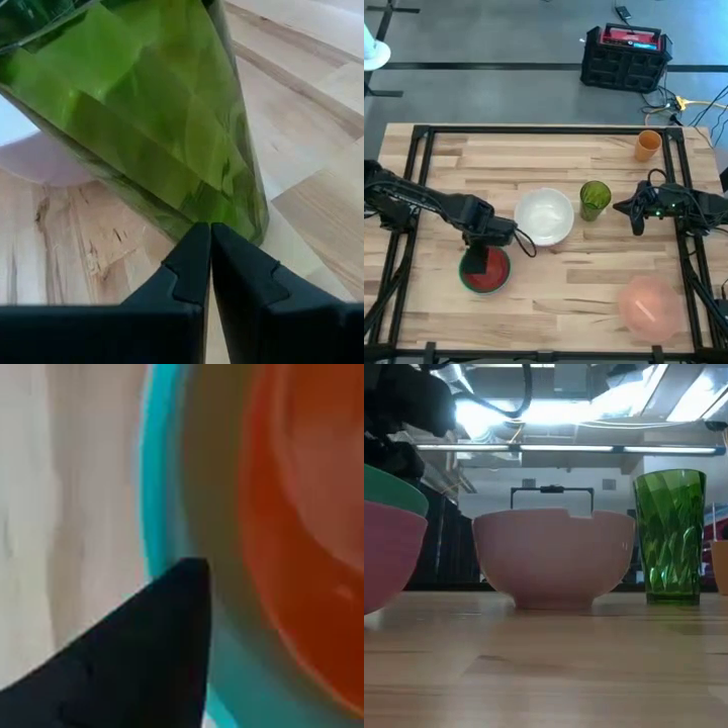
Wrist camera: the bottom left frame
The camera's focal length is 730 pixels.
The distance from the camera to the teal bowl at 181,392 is 10.8 centimeters.
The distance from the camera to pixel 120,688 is 6.8 centimeters.
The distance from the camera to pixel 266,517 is 15.4 centimeters.
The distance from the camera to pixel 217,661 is 12.7 centimeters.
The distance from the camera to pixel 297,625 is 14.7 centimeters.
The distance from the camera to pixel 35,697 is 6.7 centimeters.
